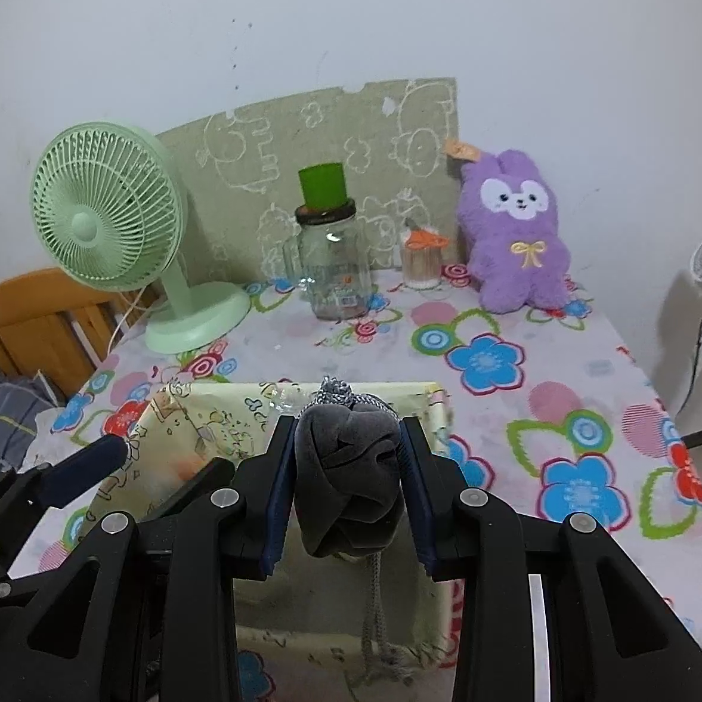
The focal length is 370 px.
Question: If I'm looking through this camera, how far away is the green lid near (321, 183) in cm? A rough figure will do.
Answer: 38 cm or so.

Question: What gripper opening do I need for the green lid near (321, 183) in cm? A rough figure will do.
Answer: roughly 5 cm

